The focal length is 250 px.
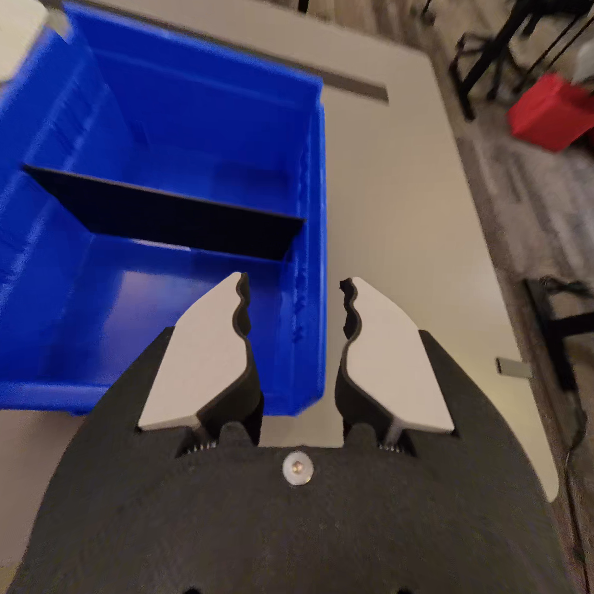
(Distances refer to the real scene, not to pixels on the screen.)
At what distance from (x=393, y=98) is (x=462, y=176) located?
0.185 m

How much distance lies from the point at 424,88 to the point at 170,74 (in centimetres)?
47.2

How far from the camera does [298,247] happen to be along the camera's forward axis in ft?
0.701

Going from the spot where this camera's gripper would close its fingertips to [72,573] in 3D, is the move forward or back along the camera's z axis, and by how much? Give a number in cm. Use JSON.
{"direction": "back", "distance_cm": 10.6}

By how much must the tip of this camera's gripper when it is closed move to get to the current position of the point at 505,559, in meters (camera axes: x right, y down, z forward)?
(0.032, 0.051, -0.104)

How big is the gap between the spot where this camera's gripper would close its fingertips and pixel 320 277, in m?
0.023

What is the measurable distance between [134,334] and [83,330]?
0.127 feet

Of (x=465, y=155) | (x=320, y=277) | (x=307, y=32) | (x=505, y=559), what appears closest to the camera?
(x=505, y=559)

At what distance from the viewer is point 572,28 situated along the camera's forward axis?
2.844m

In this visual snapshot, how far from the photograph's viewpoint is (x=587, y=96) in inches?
68.50

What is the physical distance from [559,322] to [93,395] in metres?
1.720

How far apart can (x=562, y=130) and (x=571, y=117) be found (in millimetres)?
88

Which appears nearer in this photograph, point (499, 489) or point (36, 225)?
point (499, 489)

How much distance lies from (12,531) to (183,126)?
0.364 meters

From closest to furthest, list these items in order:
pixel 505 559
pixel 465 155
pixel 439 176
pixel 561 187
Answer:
pixel 505 559, pixel 439 176, pixel 465 155, pixel 561 187

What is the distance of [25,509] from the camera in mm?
168

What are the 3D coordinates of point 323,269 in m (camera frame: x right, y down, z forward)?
(0.018, -0.018, 0.163)

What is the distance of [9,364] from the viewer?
16.9cm

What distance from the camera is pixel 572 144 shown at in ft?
6.659

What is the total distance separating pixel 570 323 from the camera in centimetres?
114.8

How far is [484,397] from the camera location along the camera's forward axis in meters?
0.068

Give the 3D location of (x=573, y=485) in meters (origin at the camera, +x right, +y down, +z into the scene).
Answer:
(1.122, 0.766, 1.012)

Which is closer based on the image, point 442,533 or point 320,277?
point 442,533

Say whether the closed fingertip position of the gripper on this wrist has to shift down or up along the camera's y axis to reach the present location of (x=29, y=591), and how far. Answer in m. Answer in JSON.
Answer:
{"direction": "down", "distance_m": 0.055}

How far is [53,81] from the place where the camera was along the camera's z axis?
0.608 feet

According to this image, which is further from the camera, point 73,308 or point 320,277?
point 73,308

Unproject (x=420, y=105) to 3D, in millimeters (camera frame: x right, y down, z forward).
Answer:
(222, -344, 448)
